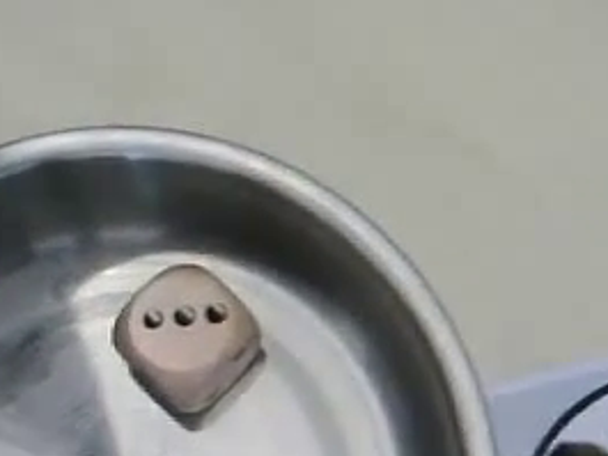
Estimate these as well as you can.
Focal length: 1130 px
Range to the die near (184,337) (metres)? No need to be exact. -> Looks like 0.29 m.
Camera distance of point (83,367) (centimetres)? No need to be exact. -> Roughly 31 cm from the viewpoint.
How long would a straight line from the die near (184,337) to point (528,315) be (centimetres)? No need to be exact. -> My estimate is 10 cm.
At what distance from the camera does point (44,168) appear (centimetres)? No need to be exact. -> Maybe 29 cm.
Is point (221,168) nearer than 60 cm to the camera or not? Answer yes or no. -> Yes
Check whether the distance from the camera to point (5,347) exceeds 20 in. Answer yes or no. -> No
